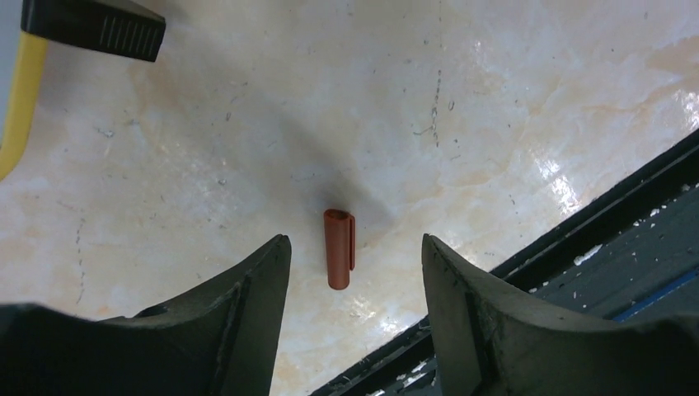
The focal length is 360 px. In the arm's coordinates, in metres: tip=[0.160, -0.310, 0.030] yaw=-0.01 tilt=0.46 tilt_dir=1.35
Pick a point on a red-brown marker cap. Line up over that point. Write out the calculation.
Red-brown marker cap: at (339, 259)
Going straight down, the gripper lands at: (351, 226)
Offset right in the picture ≈ -0.006 m
Offset up in the picture ≈ -0.018 m
Picture right, in the arm's axes = (cos(yaw), sin(yaw)) = (cos(-0.01), sin(-0.01)) = (1.000, -0.010)
Picture up, in the arm's axes = (-sin(yaw), cos(yaw)) = (0.010, 1.000)
Move = offset right · picture right + offset up · picture up = -0.006 · (1.000, -0.010) + (-0.018) · (0.010, 1.000) = (-0.006, -0.018) m
Goal = tip + move = (0.160, -0.310) + (-0.006, -0.018) = (0.154, -0.328) m
Length of the move = √((-0.006)² + (-0.018)²) = 0.019 m
Lined up before moving (within 0.02 m)? 0.019 < 0.02, so yes
